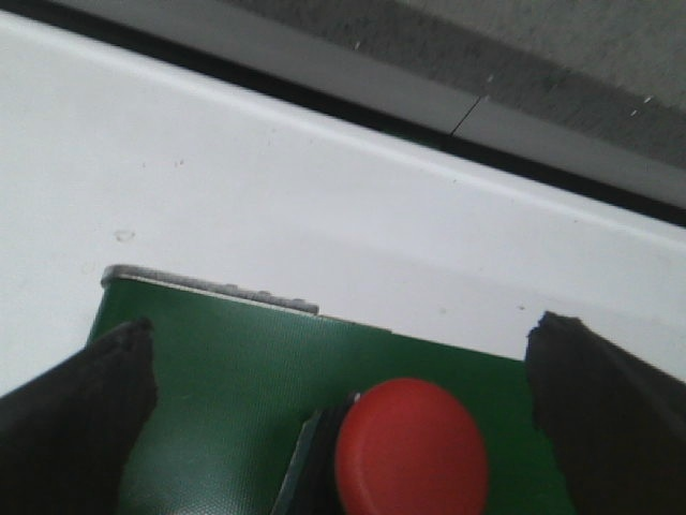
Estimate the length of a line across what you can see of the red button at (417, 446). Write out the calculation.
Real size: about 3.2 cm
Edge pixels: (337, 446), (483, 446)
Size in pixels = 483 - 337 = 146 px
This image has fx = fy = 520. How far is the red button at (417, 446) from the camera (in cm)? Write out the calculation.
Depth = focal length * real size / size in pixels = 520 * 3.2 / 146 = 11.4 cm
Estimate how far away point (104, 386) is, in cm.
8.0
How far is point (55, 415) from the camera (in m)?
0.068
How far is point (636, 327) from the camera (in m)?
0.349
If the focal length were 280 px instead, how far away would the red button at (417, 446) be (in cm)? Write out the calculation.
Depth = focal length * real size / size in pixels = 280 * 3.2 / 146 = 6.1 cm
